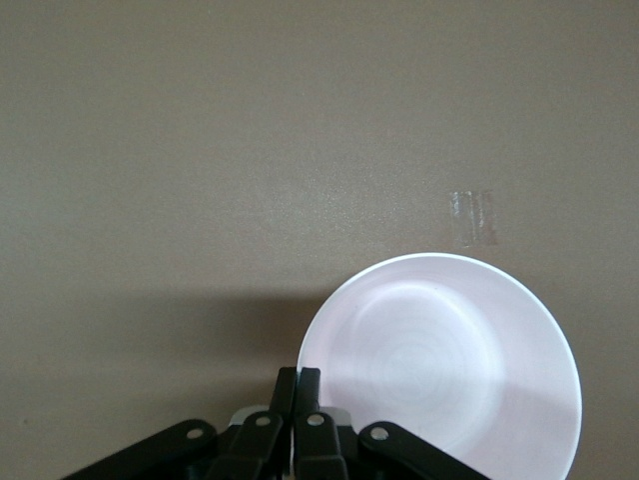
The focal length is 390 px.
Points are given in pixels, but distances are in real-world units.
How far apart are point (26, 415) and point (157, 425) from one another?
0.220 ft

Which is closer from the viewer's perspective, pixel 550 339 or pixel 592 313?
pixel 550 339

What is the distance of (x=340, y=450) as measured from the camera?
0.338 ft

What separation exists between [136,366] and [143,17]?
0.604 ft

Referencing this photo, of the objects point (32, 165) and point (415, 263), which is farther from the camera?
point (32, 165)

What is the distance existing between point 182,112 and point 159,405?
153 mm

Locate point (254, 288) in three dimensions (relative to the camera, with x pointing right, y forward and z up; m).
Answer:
(-0.035, 0.200, -0.023)

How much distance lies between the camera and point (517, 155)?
204 millimetres

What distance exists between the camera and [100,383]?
197 millimetres

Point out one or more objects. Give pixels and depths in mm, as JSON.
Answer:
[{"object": "pink bowl", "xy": [439, 371], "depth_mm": 196}]

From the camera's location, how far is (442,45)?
8.11 inches

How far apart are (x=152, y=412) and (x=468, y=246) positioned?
0.606ft

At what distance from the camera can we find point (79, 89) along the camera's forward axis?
203 millimetres

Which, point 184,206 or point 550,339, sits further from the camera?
point 184,206

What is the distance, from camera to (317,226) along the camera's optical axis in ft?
0.662

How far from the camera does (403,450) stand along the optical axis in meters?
0.101

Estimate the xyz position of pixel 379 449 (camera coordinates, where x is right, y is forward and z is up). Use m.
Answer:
(0.015, 0.102, -0.054)

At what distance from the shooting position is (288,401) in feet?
0.431
